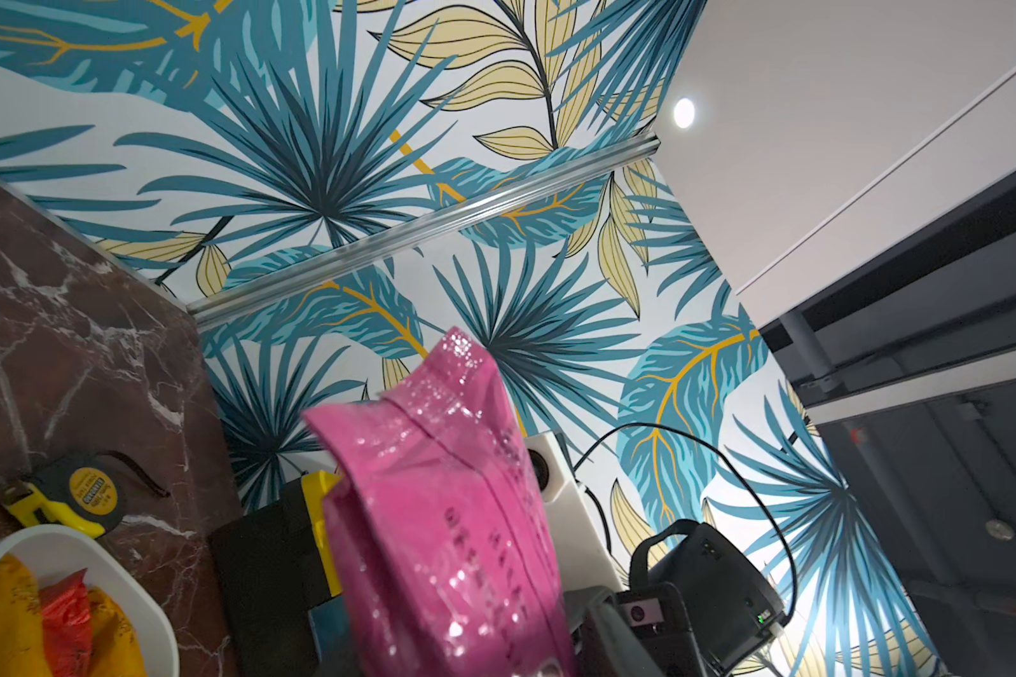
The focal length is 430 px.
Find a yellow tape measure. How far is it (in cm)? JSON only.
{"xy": [71, 494], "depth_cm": 33.8}
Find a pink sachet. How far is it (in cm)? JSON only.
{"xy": [456, 613], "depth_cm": 7.0}
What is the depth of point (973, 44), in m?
0.489
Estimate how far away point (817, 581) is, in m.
0.726
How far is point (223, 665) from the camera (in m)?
0.485
